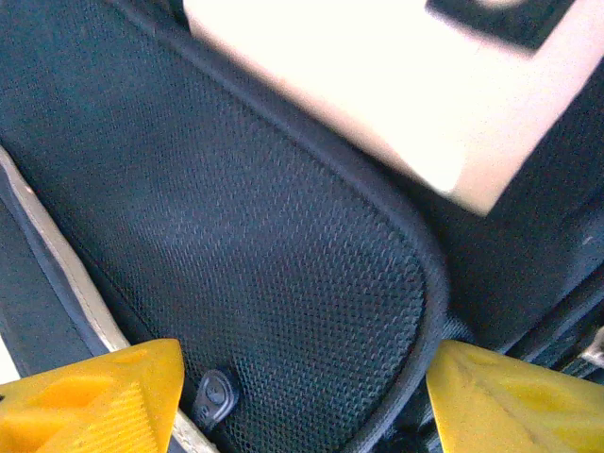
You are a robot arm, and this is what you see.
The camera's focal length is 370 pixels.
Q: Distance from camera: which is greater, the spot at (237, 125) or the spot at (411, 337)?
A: the spot at (237, 125)
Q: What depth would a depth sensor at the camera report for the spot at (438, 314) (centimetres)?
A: 8.3cm
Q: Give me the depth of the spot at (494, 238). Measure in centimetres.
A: 8.5cm
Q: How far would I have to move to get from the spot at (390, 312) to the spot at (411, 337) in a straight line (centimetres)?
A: 0.7cm
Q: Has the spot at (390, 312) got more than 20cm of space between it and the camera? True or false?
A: false
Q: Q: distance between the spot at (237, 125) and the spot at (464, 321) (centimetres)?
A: 8.1cm
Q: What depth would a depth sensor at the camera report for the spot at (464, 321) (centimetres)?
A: 9.3cm
